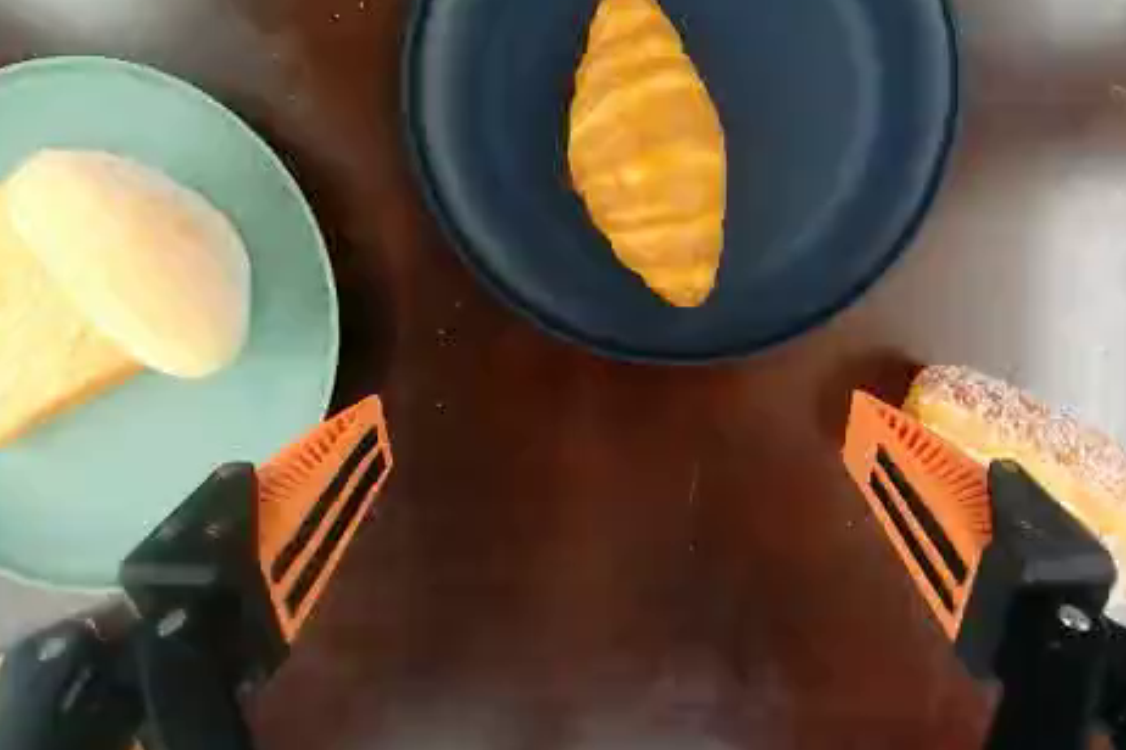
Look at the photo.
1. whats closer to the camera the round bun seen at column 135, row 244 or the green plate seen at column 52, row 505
The round bun
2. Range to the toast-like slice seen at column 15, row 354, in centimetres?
27.2 centimetres
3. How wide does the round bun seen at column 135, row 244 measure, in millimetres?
65 millimetres
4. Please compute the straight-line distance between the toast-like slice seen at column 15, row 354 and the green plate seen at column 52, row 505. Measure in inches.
3.2 inches
